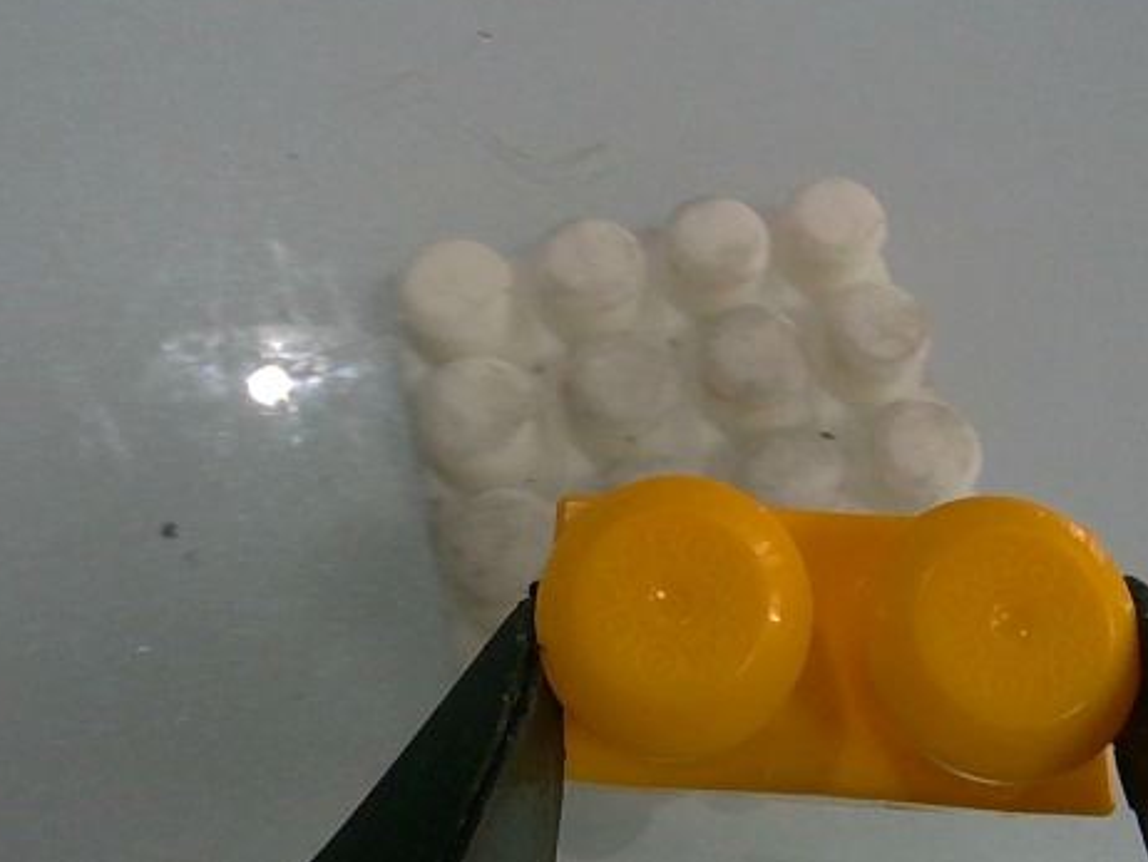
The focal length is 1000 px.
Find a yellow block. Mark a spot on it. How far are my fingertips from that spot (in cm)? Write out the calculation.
Where the fingertips would meet: at (801, 585), depth ≈ 10.2 cm
Yellow block: at (940, 659), depth ≈ 8.9 cm
Forward = object depth − fingertip depth = 8.9 − 10.2 = -1.3 cm
Right of the fingertips ≈ 1.1 cm
Down from the fingertips ≈ 0.4 cm
Distance = √(forward² + right² + down²) = √((-1.3)² + 1.1² + 0.4²) = 1.7 cm
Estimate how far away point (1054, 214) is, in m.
0.294
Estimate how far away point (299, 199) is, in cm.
26.5
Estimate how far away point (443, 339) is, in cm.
23.0
